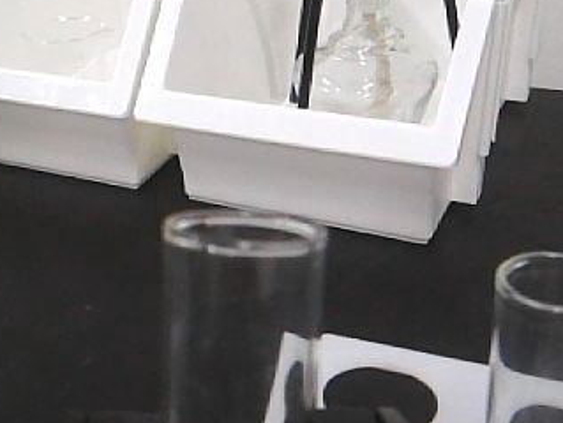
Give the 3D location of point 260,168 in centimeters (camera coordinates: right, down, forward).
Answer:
(-1.0, -2.1, 42.1)

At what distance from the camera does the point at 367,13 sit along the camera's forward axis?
46.0cm

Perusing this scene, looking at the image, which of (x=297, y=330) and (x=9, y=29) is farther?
(x=9, y=29)

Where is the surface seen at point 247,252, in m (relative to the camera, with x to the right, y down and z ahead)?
(-0.004, 0.005, 0.098)

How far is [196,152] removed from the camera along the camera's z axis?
1.414 ft

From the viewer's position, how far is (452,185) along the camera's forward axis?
424 millimetres

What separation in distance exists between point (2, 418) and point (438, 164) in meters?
0.20

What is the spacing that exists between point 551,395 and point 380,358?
6.8cm

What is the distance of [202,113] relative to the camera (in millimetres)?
404

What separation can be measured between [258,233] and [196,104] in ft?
1.02

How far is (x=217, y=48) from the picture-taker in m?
0.46

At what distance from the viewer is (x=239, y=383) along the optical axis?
0.330 feet

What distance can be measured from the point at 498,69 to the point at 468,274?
10.0 cm

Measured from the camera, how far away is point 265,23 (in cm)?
50.8

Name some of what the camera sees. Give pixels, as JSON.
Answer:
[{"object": "clear tube", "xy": [242, 323]}]

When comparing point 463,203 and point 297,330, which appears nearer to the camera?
point 297,330

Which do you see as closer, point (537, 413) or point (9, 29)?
point (537, 413)

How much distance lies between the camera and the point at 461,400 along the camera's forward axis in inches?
7.14
